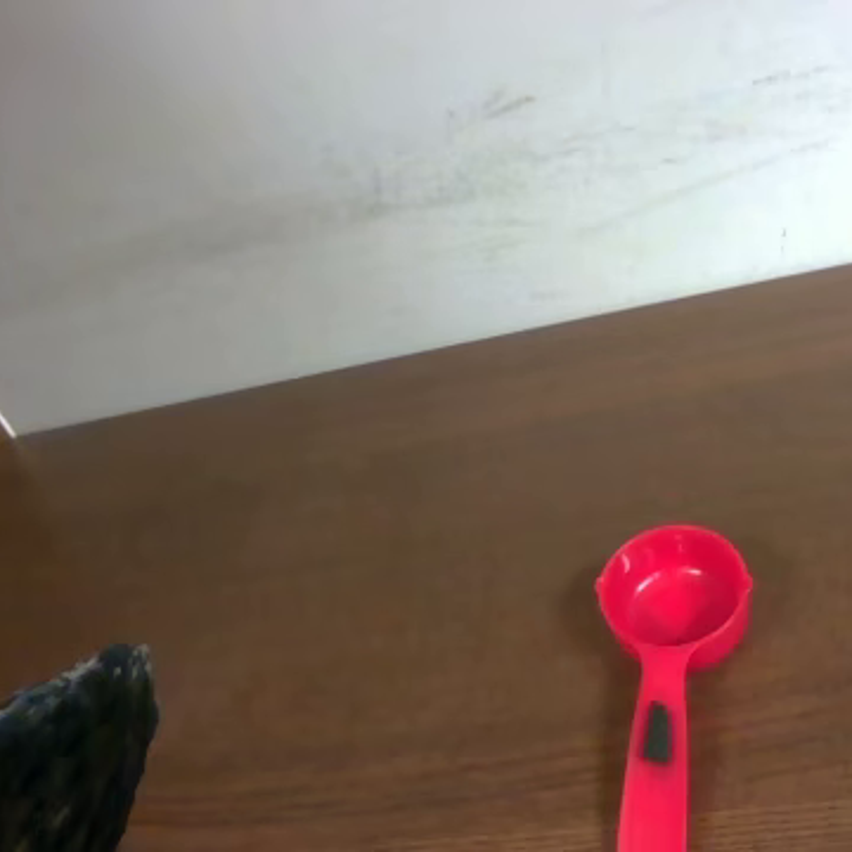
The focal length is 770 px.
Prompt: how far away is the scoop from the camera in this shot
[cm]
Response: Roughly 32.8 centimeters from the viewpoint.

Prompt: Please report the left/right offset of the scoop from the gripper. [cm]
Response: I'd say 6.4 centimeters right.

